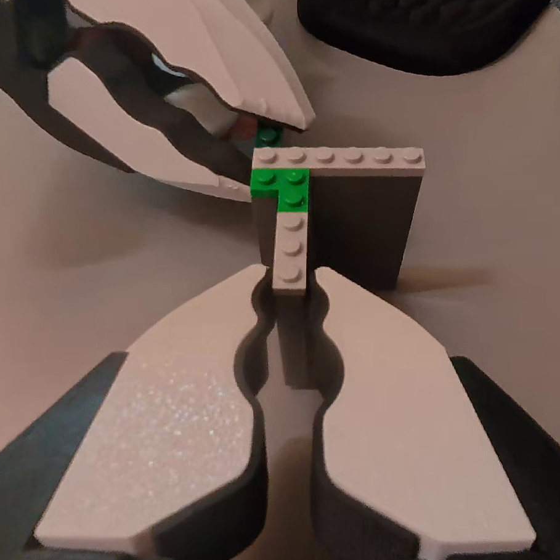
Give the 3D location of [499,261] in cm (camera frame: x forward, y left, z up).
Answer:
(19.7, -8.9, 0.6)

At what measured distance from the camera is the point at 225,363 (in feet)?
0.298

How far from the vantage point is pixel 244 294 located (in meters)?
0.112

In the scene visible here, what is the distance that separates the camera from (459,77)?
0.263 m

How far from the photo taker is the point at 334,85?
266mm

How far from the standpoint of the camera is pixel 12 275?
209 mm

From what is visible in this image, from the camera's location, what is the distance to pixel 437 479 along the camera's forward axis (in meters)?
0.069

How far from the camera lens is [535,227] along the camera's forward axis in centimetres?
20.5

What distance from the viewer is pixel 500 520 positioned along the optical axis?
0.063m

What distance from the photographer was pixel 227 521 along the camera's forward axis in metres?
0.068

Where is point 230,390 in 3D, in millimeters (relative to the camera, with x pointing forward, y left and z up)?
(85, 8, -20)
